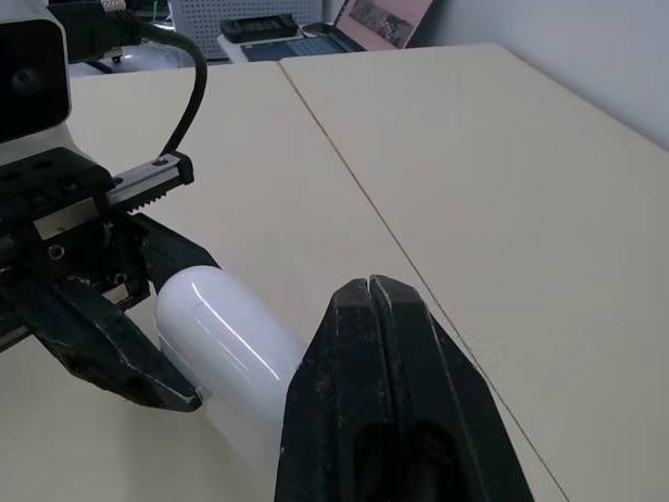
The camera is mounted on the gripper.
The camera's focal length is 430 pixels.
Please compute the straight-line distance between the spot at (446,14) and the spot at (540,454).
[1] 280 centimetres [2] 510 centimetres [3] 84 centimetres [4] 153 centimetres
3

Please compute the straight-line distance between the spot at (244,417) and the spot at (73,247).
[1] 6 centimetres [2] 9 centimetres
2

Please compute the straight-line distance between the spot at (251,306) and the spot at (126,239).
[1] 8 centimetres [2] 4 centimetres
1

How much distance separates the camera from the spot at (131,387)?
[1] 10 centimetres [2] 5 centimetres
1

